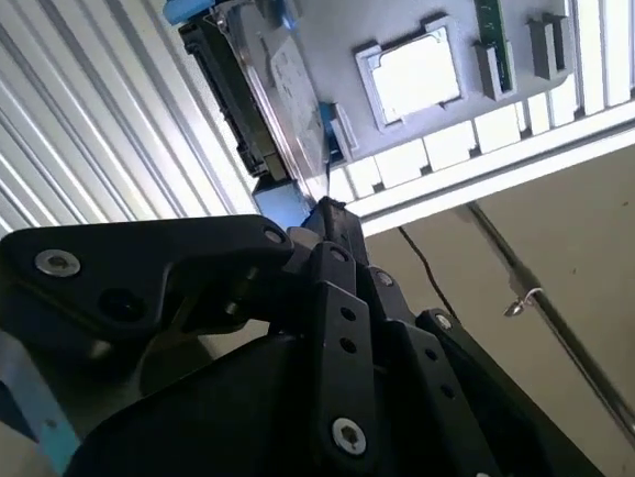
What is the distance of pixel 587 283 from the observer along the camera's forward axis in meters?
1.395

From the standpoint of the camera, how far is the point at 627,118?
1.066ft

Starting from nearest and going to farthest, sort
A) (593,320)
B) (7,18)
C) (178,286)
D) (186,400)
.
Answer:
(186,400) → (178,286) → (7,18) → (593,320)

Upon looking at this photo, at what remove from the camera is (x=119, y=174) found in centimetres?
35.0

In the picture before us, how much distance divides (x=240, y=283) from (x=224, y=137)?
0.248m

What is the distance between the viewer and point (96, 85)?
312 mm

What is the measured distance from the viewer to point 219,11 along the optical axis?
5.95 inches

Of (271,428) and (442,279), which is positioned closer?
(271,428)

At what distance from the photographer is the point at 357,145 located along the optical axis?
12.92 inches

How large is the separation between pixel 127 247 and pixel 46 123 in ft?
1.012

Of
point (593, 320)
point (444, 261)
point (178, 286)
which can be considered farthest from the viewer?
point (593, 320)

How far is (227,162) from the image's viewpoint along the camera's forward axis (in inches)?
13.53

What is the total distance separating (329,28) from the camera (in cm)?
28.6

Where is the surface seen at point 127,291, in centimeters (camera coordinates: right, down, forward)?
(-3.3, 0.9, 7.5)

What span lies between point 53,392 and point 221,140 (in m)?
0.289

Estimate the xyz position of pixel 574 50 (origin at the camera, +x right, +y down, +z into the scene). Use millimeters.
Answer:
(177, -130, 298)

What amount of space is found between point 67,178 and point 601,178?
1.333m

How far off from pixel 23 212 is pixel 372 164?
298 millimetres

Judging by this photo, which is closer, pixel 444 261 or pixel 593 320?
pixel 444 261

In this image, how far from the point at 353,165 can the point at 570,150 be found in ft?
0.555

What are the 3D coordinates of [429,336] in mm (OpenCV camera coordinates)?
(26, 23, 101)

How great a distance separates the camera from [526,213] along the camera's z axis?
1264 millimetres

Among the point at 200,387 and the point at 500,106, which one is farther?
the point at 500,106
